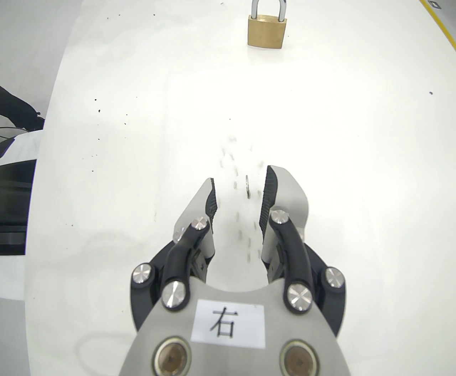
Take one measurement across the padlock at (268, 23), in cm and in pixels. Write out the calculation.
Actual size ≈ 4.4 cm
Edge pixels: (248, 22), (285, 24)
Size in pixels = √((285 - 248)² + (24 - 22)²) = 37 px
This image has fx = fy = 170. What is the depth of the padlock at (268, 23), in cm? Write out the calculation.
Depth = focal length × actual size / size in pixels = 170 × 4.4 / 37 = 20.2 cm
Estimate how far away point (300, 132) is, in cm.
17.7
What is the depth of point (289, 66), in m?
0.201
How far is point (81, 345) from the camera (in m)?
0.139
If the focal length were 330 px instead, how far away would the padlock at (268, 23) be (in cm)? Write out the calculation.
Depth = focal length × actual size / size in pixels = 330 × 4.4 / 37 = 39.2 cm
